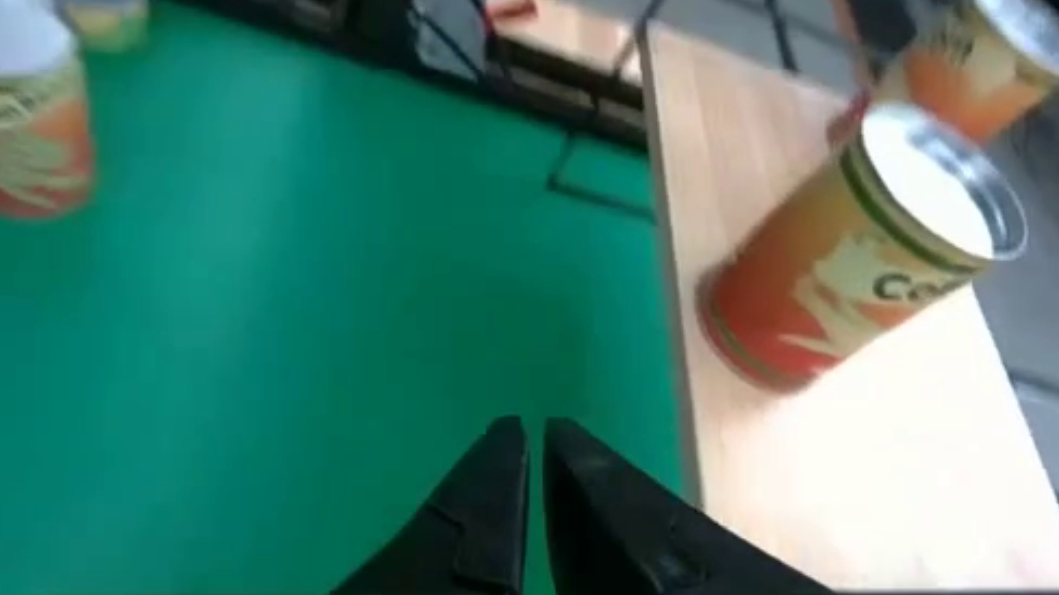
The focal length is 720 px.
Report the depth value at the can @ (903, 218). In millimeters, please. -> ~231 mm
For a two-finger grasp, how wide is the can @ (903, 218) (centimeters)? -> ~6.0 cm
